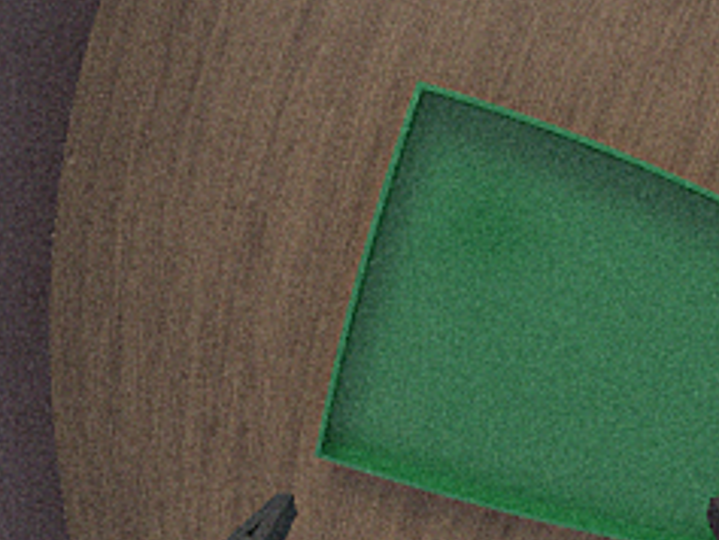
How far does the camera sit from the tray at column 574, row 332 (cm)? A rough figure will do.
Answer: The camera is 30 centimeters from the tray at column 574, row 332.
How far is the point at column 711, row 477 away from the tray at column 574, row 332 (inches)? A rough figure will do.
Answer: That's roughly 6 inches.
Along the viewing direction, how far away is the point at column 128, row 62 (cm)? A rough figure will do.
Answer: It's about 33 centimeters away.
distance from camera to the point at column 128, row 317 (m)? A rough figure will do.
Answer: The point at column 128, row 317 sits about 0.37 meters away.
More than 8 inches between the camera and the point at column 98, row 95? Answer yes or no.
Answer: Yes
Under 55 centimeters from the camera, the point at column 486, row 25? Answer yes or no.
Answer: Yes
